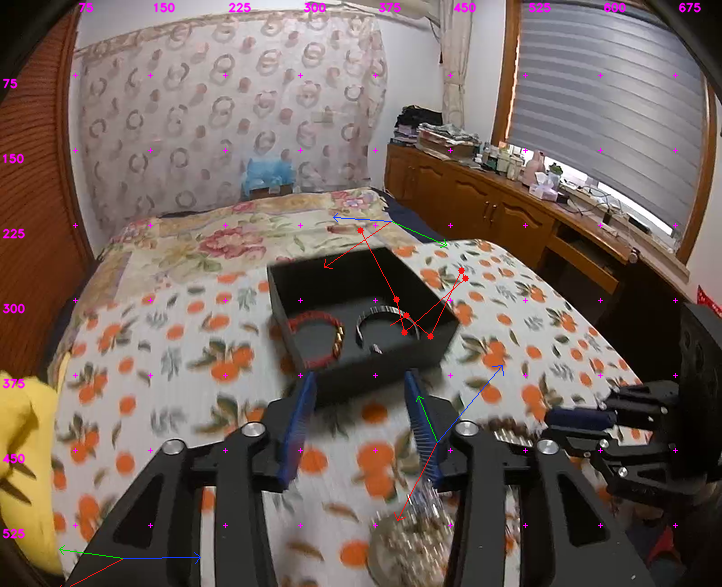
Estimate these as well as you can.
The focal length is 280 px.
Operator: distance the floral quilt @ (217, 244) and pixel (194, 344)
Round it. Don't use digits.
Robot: Eighty-six centimetres
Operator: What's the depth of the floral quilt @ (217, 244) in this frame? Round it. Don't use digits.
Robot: Ninety-five centimetres
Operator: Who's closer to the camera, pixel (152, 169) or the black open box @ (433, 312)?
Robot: The black open box @ (433, 312)
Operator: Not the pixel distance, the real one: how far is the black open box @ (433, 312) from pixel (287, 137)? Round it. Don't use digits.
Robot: One hundred ninety-nine centimetres
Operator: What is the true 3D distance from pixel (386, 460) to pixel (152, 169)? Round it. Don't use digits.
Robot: Two hundred thirteen centimetres
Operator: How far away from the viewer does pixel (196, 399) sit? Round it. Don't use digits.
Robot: Nineteen centimetres
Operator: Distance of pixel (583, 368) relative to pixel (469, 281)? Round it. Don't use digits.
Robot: Twenty centimetres
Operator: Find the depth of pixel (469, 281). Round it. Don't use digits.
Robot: Thirty-seven centimetres
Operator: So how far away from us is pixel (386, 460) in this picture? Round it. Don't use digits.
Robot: Eighteen centimetres
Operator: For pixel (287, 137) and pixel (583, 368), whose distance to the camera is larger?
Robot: Pixel (287, 137)
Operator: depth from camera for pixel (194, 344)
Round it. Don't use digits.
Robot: Twenty-four centimetres
